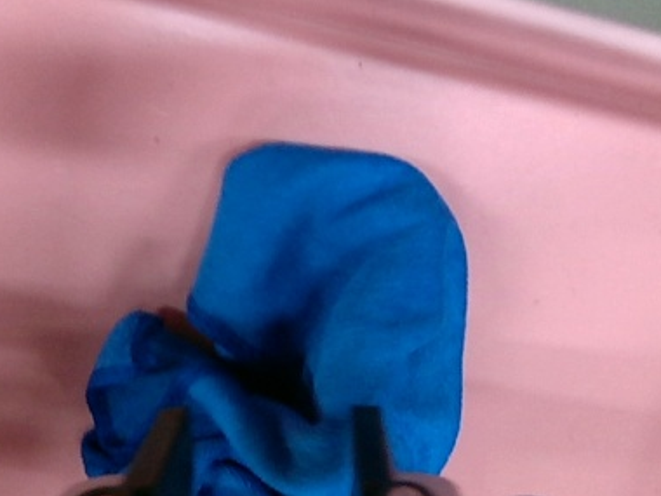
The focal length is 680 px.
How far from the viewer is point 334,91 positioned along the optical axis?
0.201m

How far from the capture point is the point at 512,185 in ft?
0.708

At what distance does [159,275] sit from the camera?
215 millimetres

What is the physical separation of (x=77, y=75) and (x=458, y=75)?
11.3 cm

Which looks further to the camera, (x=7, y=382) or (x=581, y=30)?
(x=7, y=382)

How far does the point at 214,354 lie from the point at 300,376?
0.028 metres

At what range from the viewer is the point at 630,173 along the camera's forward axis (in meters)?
0.218

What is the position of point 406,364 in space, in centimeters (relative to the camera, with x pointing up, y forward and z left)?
(-3.5, 20.8, -2.3)

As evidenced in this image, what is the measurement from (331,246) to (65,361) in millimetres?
97

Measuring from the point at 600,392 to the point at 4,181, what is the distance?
21.2 cm

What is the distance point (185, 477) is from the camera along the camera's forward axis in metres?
0.156

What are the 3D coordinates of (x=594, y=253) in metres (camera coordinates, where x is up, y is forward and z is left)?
(-0.001, 0.226, -0.088)

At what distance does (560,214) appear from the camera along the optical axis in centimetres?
22.1

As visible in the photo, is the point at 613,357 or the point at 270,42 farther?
the point at 613,357

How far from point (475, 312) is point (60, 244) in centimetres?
13.7

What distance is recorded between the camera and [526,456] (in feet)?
0.820

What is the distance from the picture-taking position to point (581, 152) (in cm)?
21.4

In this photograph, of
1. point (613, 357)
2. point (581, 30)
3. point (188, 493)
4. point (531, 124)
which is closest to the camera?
point (188, 493)

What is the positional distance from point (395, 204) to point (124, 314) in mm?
94

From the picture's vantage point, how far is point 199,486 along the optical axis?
0.196 m

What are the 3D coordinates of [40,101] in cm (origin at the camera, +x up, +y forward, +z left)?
(4.3, 19.4, 8.6)

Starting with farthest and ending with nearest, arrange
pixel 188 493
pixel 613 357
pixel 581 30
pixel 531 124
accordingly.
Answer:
pixel 613 357
pixel 531 124
pixel 581 30
pixel 188 493
